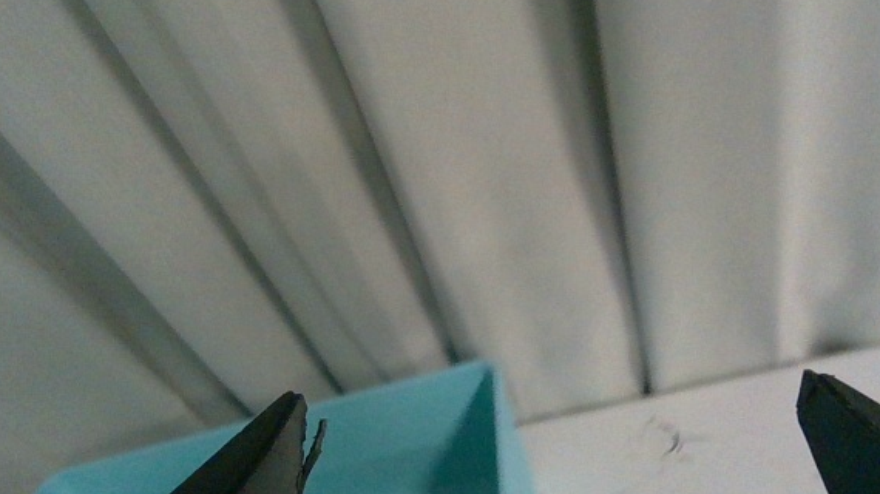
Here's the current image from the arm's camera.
- sideways and vertical correction to aim the gripper at the box at pixel (426, 443)?
[A] right by 4 cm; up by 23 cm
[B] right by 4 cm; down by 23 cm
[C] left by 4 cm; up by 23 cm
[D] left by 4 cm; down by 23 cm
- [D] left by 4 cm; down by 23 cm
- How far forward is the box at pixel (426, 443), measured from the fingertips along where the gripper points?
[A] 20 cm
[B] 7 cm
[C] 12 cm
- [A] 20 cm
